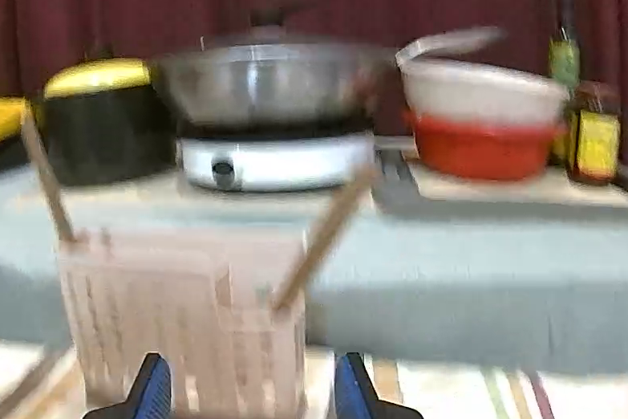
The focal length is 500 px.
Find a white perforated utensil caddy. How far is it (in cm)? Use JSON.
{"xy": [188, 296], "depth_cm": 32.0}
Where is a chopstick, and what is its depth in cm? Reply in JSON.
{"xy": [344, 202], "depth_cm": 24.2}
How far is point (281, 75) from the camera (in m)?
0.485
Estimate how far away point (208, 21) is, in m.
0.961
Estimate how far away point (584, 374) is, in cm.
42.7
